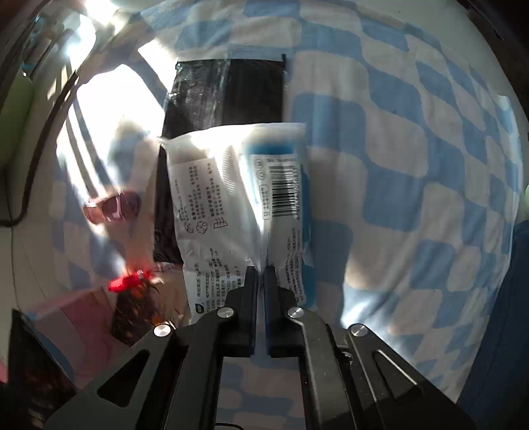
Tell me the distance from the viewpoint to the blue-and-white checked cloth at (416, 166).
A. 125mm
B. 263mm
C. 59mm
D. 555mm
A.
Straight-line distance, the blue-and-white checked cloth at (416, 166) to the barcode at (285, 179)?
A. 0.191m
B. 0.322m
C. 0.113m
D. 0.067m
C.
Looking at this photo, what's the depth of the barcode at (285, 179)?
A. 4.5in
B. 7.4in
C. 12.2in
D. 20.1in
A.
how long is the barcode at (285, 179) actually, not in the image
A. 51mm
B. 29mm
B.
